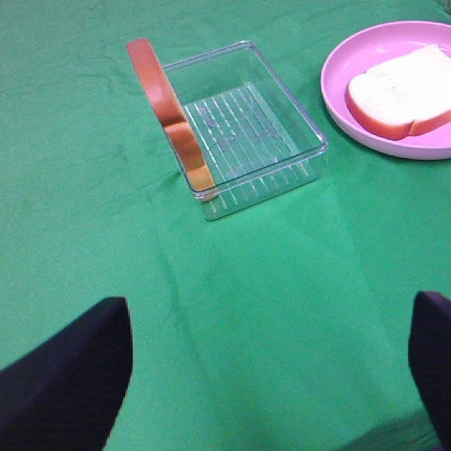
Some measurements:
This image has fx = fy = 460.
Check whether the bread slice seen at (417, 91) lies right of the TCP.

Yes

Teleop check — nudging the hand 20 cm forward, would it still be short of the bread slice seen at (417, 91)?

Yes

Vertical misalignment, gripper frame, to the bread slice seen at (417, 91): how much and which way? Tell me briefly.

A correction of 1.0 cm up.

